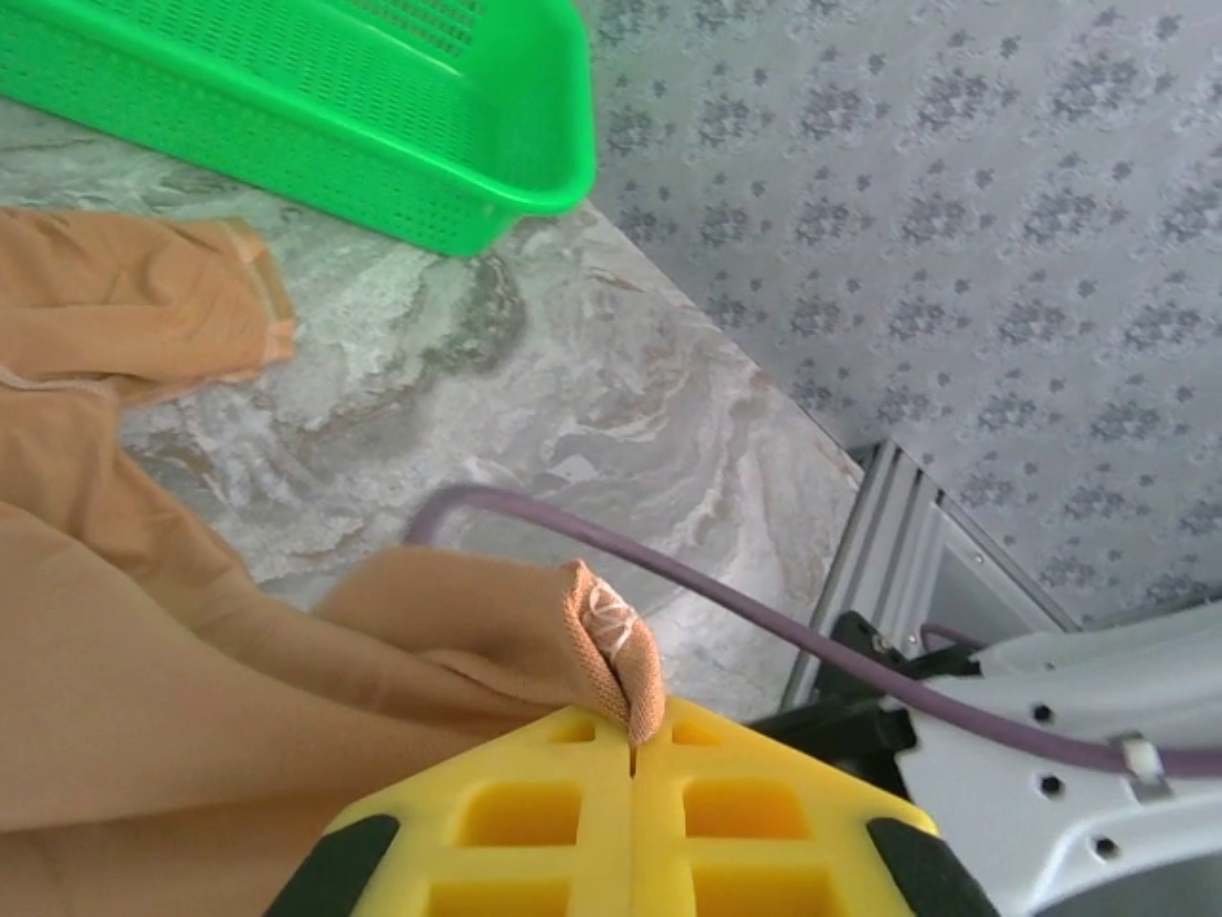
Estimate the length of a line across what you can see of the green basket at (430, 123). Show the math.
Real size ≈ 28.4 cm
Edge pixels: (94, 127), (592, 127)
Size in the image = 592 - 94 = 498 px
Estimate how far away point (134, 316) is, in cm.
35.3
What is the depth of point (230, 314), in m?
0.385
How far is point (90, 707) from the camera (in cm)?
22.9
